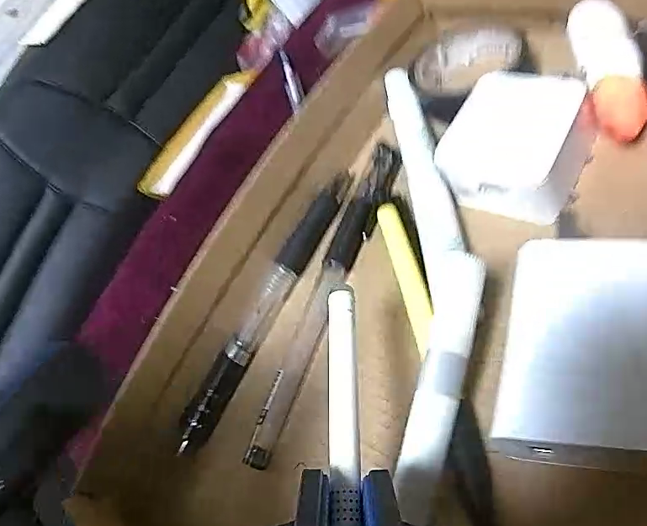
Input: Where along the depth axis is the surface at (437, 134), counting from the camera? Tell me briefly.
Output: 22 centimetres, roughly.
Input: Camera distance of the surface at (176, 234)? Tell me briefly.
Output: Looks like 32 centimetres.
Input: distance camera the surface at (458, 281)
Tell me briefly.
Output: Around 16 centimetres.
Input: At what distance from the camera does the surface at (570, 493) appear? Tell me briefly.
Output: 12 centimetres from the camera.
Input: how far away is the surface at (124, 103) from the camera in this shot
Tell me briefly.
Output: Maybe 103 centimetres.
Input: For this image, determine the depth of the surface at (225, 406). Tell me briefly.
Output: It's about 20 centimetres away.
